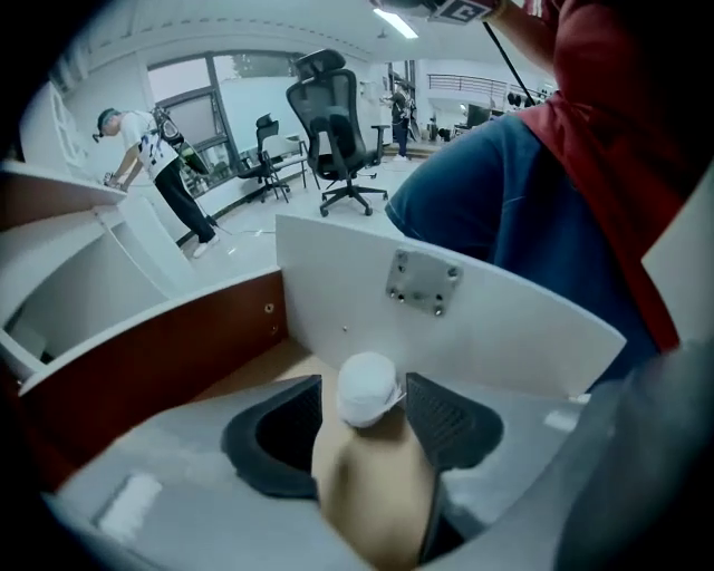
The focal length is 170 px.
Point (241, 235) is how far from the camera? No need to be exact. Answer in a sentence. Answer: I'd estimate 1366 millimeters.
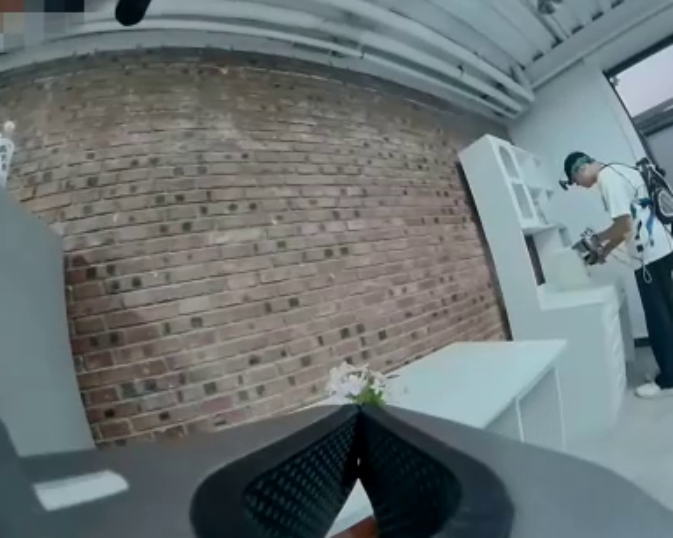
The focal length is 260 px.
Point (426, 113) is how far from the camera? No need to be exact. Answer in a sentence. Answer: I'd estimate 1726 millimeters.
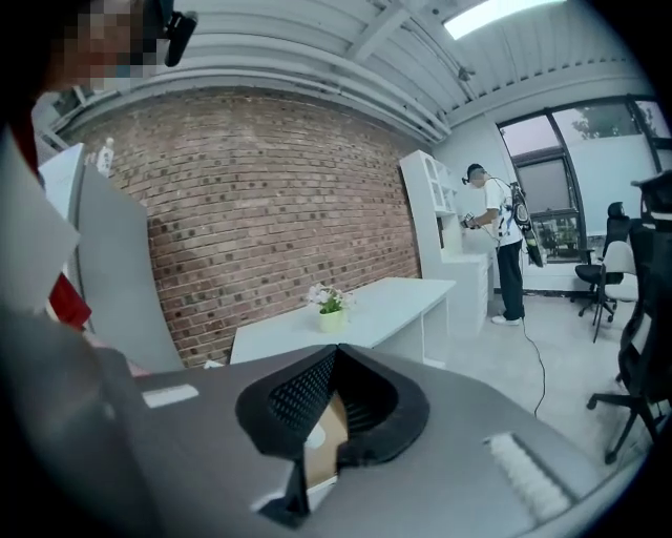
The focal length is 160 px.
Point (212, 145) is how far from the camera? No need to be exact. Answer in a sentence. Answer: I'd estimate 684 millimeters.
